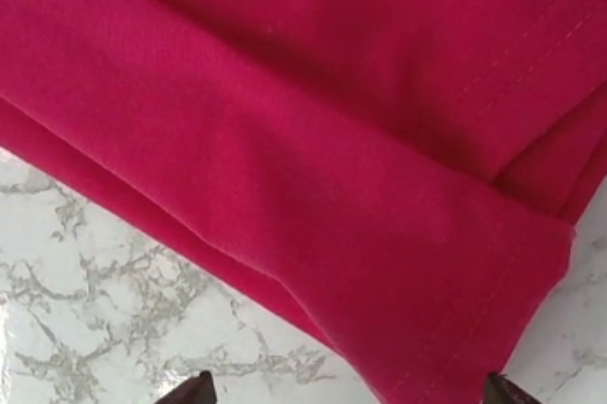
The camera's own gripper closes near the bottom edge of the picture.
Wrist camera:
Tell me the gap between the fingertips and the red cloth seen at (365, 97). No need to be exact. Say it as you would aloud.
Eight centimetres.
